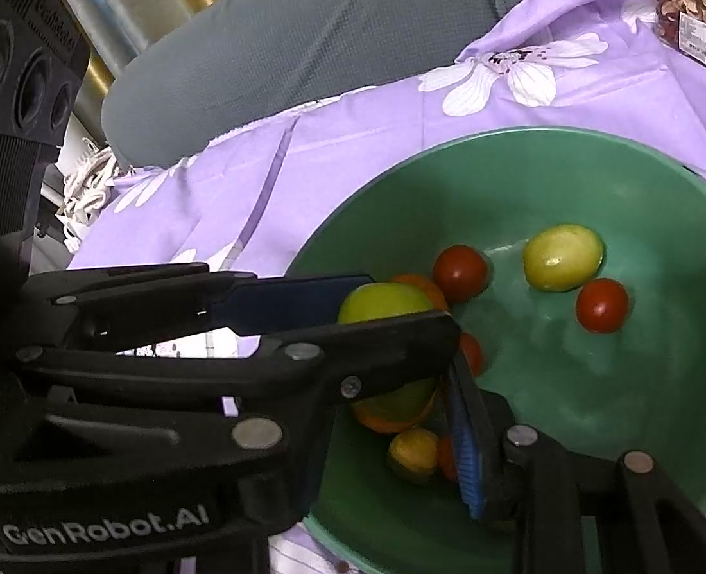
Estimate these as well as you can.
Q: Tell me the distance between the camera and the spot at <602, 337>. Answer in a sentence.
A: The spot at <602, 337> sits about 0.170 m away.
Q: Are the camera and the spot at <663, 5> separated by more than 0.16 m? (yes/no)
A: yes
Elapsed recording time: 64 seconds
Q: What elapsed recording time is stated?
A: 64 seconds
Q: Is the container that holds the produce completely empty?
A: No, it holds several small pieces of produce.
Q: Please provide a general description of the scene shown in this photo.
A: A black robotic gripper reaches over a green bowl containing small red, yellow and orange fruits or vegetables, with a yellow-green one at its jaws. The bowl rests on a purple cloth with a floral design, and a grey surface is visible behind it.
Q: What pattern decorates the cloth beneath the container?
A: White flowers
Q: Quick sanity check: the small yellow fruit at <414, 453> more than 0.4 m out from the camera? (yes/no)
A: no
